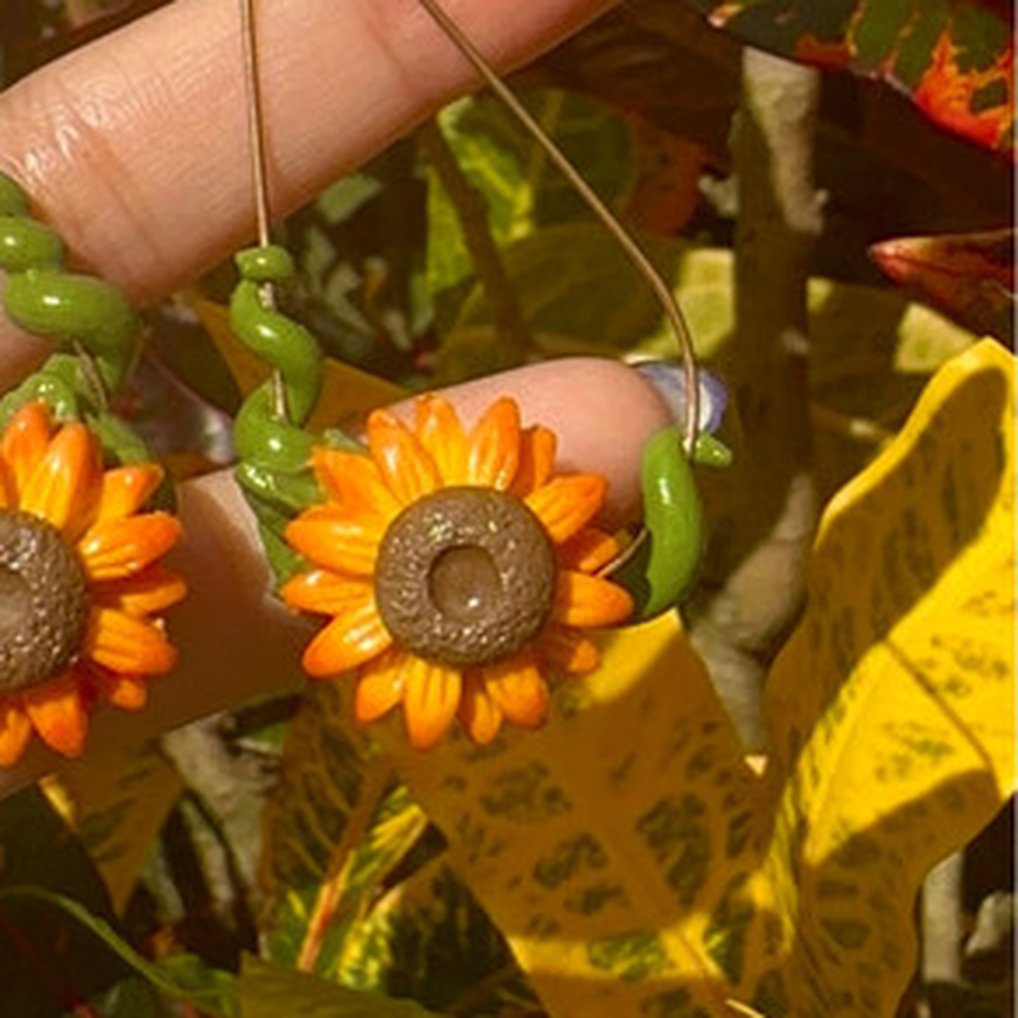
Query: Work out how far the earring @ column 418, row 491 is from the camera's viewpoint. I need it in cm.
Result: About 24.4cm.
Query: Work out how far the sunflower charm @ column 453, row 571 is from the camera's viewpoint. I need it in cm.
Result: About 23.8cm.
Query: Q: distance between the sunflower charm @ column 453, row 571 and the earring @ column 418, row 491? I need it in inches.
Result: About 0.3in.
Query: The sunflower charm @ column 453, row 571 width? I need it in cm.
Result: About 2.1cm.
